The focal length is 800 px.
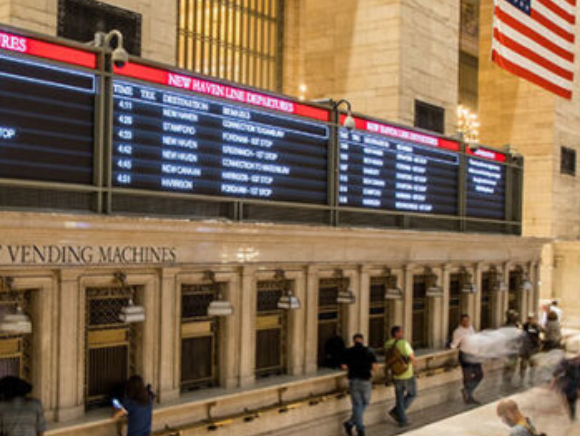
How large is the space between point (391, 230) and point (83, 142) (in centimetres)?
630

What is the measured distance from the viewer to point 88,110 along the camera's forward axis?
8.28 meters

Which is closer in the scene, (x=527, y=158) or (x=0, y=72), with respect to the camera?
(x=0, y=72)

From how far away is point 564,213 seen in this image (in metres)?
24.2

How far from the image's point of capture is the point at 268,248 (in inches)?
423

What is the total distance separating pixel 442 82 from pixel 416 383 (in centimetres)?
672

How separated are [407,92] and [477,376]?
5.59m

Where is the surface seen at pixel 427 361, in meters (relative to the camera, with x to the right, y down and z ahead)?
(2.48, 2.62, 14.56)

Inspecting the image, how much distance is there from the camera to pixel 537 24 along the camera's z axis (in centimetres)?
1905

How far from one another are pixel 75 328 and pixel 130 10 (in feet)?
14.2

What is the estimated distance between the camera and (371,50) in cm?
1577

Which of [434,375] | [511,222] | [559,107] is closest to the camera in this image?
[434,375]

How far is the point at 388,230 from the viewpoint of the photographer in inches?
513

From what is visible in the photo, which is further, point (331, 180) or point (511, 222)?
point (511, 222)

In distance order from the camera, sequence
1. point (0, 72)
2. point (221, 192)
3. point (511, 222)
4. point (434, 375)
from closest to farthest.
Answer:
point (0, 72), point (221, 192), point (434, 375), point (511, 222)

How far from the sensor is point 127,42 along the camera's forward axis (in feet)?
33.3

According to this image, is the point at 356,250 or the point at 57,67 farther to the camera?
the point at 356,250

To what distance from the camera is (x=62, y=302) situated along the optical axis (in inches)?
316

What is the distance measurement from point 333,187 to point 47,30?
481 centimetres

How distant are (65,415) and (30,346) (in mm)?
813

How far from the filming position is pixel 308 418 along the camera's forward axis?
37.6 feet

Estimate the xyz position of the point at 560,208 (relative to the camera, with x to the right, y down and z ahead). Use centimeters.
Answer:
(793, -26, 2391)

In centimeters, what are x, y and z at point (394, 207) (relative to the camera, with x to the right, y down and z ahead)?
(175, -18, 1363)
